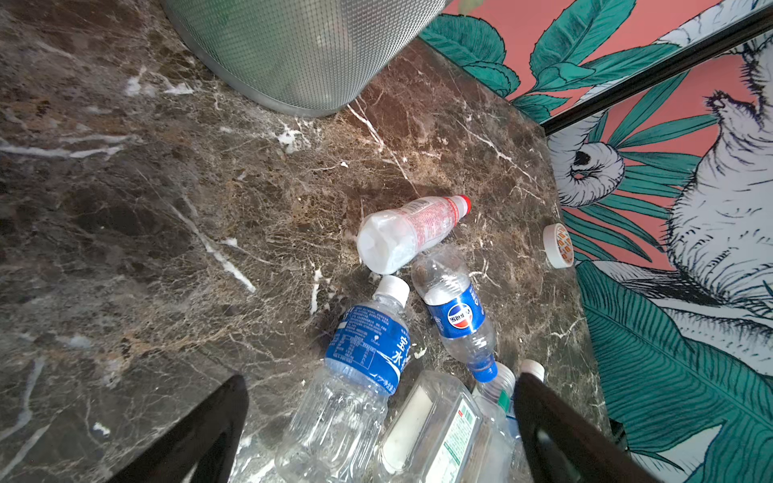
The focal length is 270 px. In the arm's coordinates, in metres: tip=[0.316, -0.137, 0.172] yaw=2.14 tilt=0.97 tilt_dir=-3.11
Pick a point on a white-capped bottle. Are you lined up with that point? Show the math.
White-capped bottle: at (331, 433)
Spot straight below the gripper: (255, 358)
Offset right in the picture ≈ 0.042 m
Offset up in the picture ≈ -0.044 m
Picture right, in the arm's axes = (cos(yaw), sin(yaw)) = (cos(2.14), sin(2.14)) = (-0.539, 0.842)
Picture up, in the arm's axes = (-sin(yaw), cos(yaw)) = (-0.842, -0.539)
Move = offset right * picture right + offset up * picture up = 0.042 * (-0.539, 0.842) + (-0.044) * (-0.842, -0.539) = (0.014, 0.059) m
New position = tip + move = (0.316, -0.137) + (0.014, 0.059) = (0.330, -0.078) m
Distance to move = sqrt(0.014^2 + 0.059^2) = 0.061 m
Lined up (within 0.02 m)? 0.061 >= 0.02, so no
